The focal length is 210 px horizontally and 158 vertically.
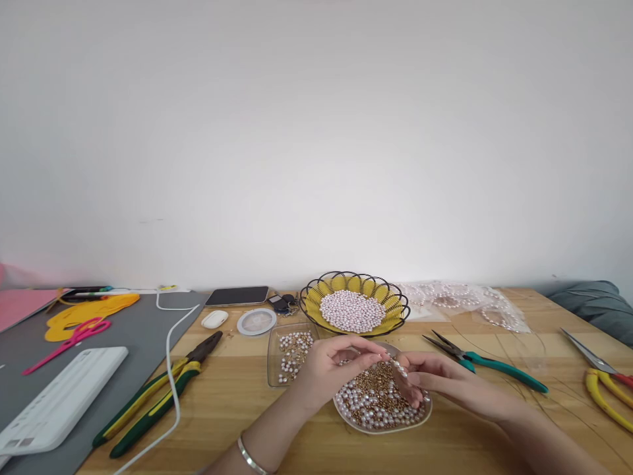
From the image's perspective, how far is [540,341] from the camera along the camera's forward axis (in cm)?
38.2

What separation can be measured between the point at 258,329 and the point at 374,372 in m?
0.233

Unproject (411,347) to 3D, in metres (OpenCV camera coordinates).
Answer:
(0.166, 0.258, 0.365)

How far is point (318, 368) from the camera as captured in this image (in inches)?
9.51

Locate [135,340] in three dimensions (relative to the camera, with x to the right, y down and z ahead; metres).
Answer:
(-0.355, 0.269, 0.392)

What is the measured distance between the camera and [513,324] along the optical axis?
41.6 centimetres

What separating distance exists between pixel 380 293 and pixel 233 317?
1.122 ft

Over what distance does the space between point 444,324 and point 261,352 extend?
14.36 inches

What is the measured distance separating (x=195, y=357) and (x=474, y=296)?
0.585 meters

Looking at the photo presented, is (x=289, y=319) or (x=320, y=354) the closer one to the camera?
(x=320, y=354)

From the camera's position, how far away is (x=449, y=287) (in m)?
0.492

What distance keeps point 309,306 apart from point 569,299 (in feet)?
1.965

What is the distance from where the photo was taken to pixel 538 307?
1.526ft

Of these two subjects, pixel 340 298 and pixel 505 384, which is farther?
pixel 340 298

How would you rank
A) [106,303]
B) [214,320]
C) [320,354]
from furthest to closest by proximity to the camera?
[106,303], [214,320], [320,354]

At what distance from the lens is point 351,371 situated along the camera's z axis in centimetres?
23.7

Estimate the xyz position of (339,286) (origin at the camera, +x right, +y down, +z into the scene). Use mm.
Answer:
(57, 163, 512)

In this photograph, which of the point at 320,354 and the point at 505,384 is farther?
the point at 505,384

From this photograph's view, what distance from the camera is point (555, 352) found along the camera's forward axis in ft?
1.177

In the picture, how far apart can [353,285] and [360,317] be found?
10.9 centimetres

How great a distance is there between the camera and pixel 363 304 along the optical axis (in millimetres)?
459

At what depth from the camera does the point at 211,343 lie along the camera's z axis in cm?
38.0

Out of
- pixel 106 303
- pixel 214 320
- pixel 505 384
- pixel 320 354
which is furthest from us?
pixel 106 303
